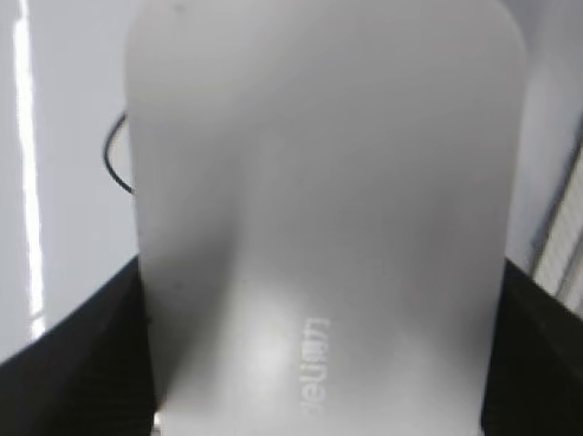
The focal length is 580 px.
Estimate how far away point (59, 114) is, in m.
0.225
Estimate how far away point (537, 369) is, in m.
0.081
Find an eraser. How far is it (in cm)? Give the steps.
Pixel: (323, 115)
Endpoints: (136, 219), (507, 219)
Size in pixels = 507 − 136 = 371 px
Actual size ≈ 6.2 cm
Distance from the camera = focal length × actual size / size in pixels = 580 × 6.2 / 371 = 9.7 cm
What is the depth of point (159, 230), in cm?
9.8
